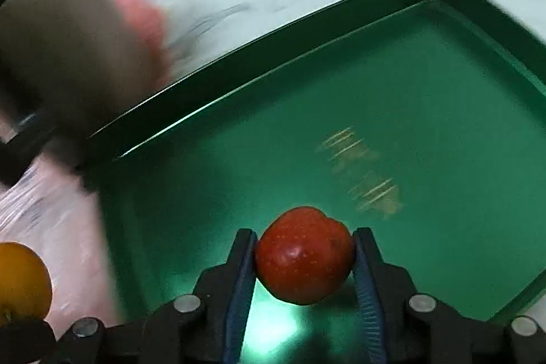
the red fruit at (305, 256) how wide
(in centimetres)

Around 3.1 centimetres.

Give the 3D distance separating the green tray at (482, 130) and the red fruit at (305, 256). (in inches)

Around 5.9 inches.

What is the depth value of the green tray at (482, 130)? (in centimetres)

Around 19.5 centimetres.

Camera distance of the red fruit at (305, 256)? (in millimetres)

Around 101 millimetres.

